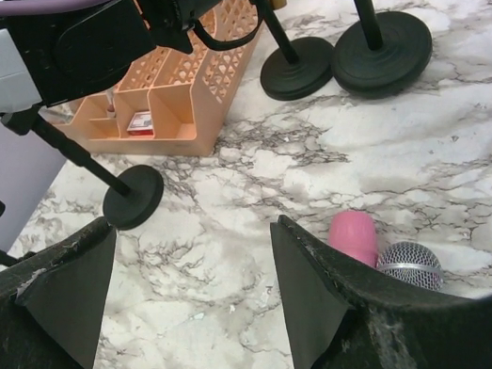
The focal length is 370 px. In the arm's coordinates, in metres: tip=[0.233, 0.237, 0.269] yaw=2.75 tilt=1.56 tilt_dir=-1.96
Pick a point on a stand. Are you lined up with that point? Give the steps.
Stand: pixel (382, 54)
Spot straight below the gripper: (345, 358)
Offset right in the image ~ 0.131 m
Offset up in the image ~ 0.305 m
Image right, in the arm's axes = (cos(yaw), sin(yaw)) = (cos(2.75), sin(2.75)) = (-0.924, 0.382)
Image up, in the arm's axes = (-sin(yaw), cos(yaw)) = (-0.382, -0.924)
Move = offset right * image right + offset up * image up = 0.131 * (-0.924, 0.382) + 0.305 * (-0.382, -0.924) = (-0.238, -0.232) m
Target = tip + move = (0.233, 0.237) + (-0.238, -0.232) = (-0.005, 0.005) m
Length of the move = sqrt((-0.238)**2 + (-0.232)**2) = 0.332 m
Lined up (within 0.02 m)? 0.332 >= 0.02, so no
